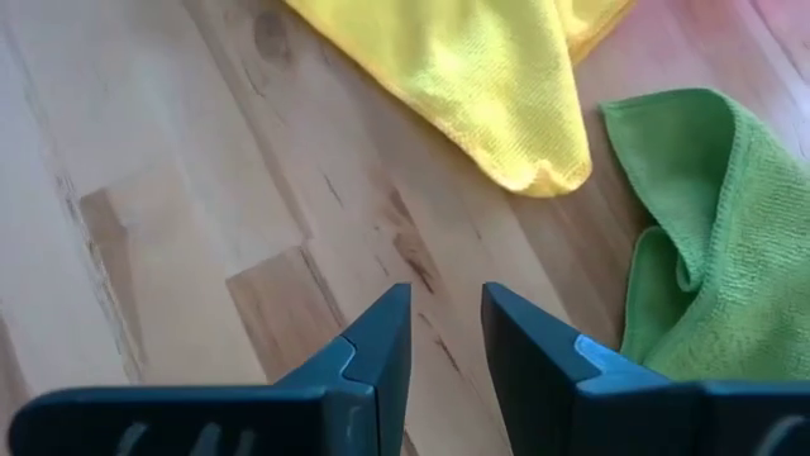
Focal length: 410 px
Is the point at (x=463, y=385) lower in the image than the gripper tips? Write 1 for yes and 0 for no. 1.
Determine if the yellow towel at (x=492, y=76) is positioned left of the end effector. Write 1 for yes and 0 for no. 0
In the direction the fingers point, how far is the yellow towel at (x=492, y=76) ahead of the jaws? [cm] 10.4 centimetres.
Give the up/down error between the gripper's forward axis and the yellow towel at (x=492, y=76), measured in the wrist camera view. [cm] 5.5 centimetres up.
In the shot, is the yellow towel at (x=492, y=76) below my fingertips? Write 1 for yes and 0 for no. 0.
